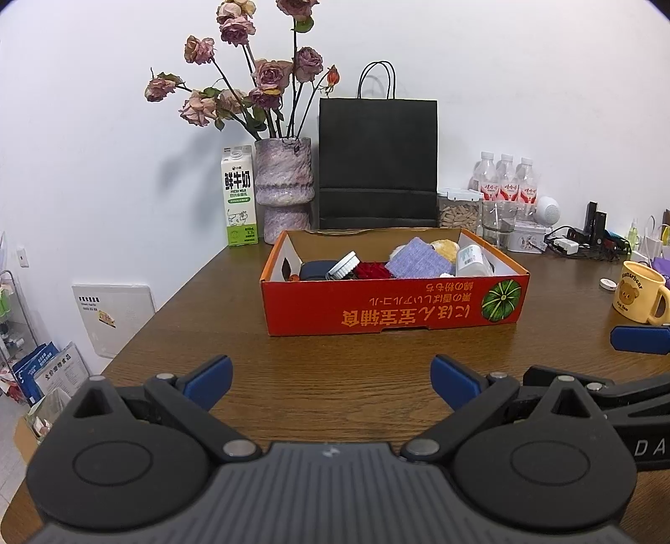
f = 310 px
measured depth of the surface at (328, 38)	598 mm
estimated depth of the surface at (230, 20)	384 mm
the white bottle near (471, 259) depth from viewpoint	380 mm
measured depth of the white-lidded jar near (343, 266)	383 mm
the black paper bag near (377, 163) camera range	623 mm
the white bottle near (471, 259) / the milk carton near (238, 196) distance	519 mm
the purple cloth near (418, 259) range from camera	430 mm
